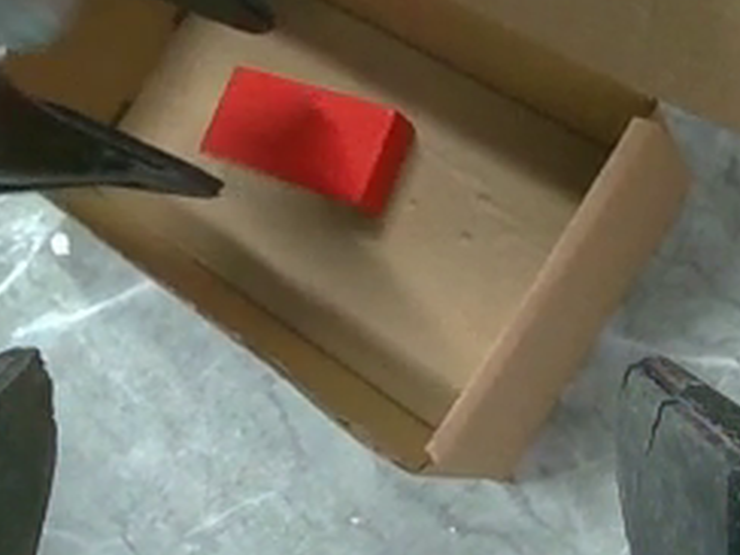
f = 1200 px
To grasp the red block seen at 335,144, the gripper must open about 29 mm.
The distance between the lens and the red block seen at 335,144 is 334 mm.
